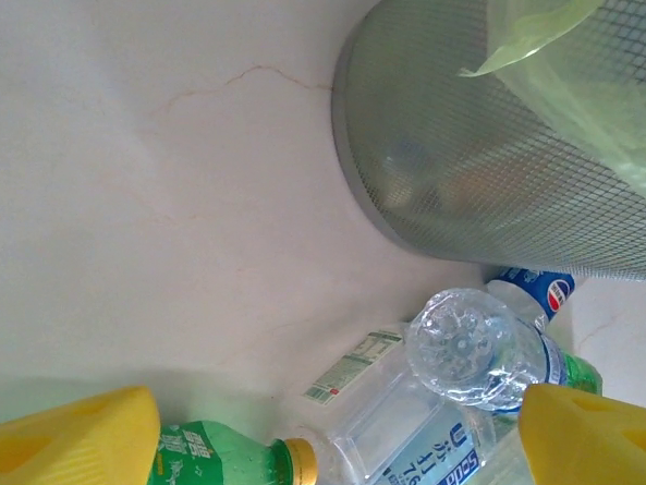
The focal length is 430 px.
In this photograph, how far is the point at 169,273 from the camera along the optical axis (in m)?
0.243

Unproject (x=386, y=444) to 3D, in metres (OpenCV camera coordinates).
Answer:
(0.037, 0.117, 0.246)

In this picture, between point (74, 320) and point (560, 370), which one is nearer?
point (74, 320)

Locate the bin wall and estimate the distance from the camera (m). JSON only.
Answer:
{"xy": [472, 172], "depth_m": 0.213}

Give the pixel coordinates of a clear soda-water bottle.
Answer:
(417, 423)

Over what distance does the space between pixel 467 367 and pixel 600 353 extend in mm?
370

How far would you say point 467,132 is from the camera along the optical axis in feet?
0.668

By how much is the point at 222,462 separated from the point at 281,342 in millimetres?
87

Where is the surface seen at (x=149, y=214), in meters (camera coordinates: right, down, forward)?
(-0.096, -0.016, 0.238)

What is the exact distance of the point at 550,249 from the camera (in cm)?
21.8

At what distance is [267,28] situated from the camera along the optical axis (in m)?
0.276

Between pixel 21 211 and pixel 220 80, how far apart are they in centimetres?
12.9

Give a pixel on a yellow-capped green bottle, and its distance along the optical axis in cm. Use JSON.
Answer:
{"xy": [221, 467], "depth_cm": 20.2}

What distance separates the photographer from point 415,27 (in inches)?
8.84

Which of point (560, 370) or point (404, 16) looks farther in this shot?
point (560, 370)

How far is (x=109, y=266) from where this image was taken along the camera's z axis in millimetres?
227

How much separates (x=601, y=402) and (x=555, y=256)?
16.3cm

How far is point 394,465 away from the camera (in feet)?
0.851

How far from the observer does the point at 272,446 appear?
24.3cm

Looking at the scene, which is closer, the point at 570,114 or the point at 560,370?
the point at 570,114
